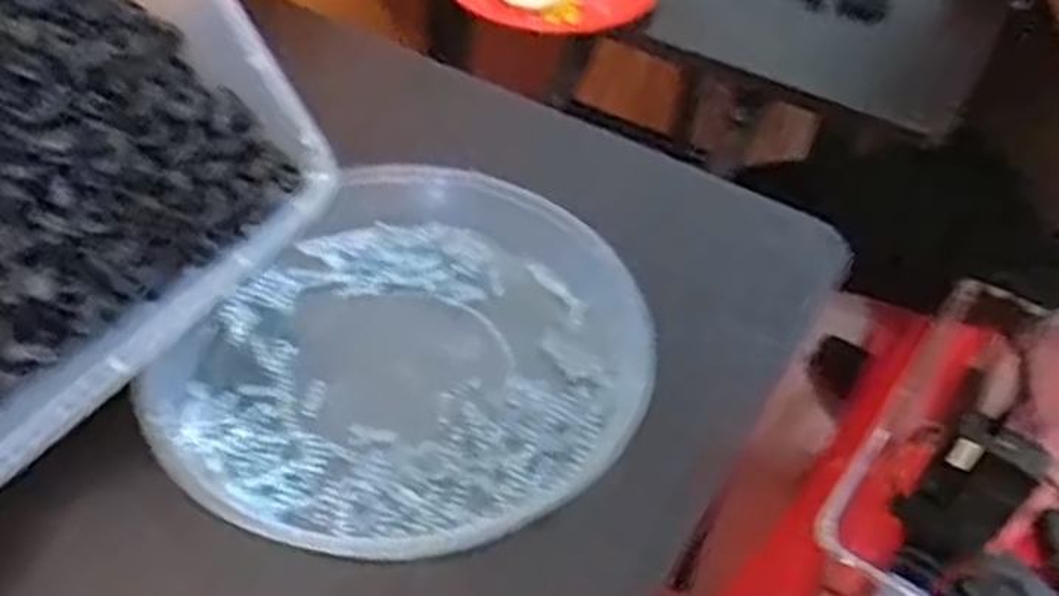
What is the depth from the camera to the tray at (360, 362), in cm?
48.0
